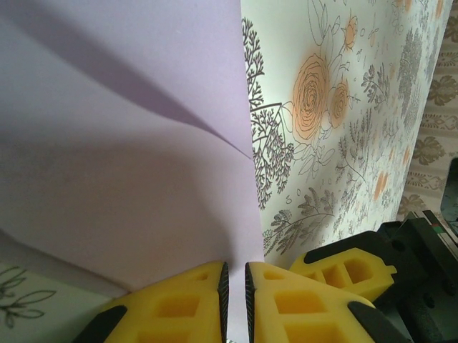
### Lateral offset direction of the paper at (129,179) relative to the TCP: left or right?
left

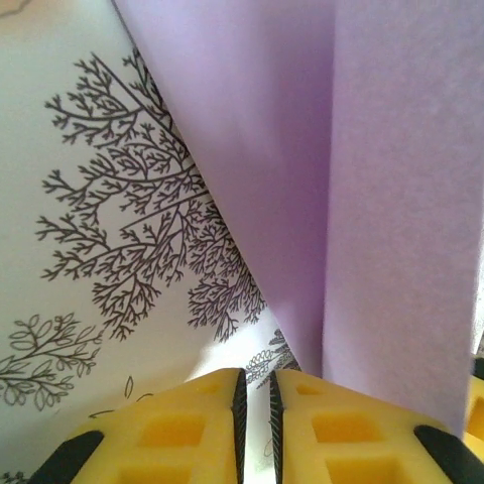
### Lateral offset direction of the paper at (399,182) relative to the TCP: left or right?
right

